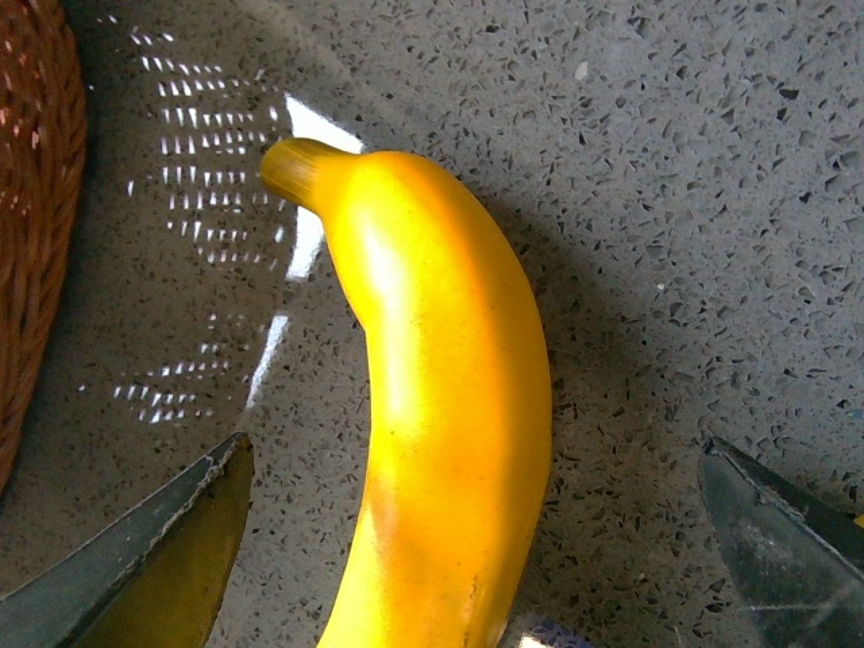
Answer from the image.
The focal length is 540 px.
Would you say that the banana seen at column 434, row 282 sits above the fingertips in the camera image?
yes
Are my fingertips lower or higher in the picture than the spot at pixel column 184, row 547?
higher
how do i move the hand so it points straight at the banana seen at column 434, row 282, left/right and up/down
left: 0.8 centimetres and up: 2.7 centimetres
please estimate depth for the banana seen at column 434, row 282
~10.0 centimetres
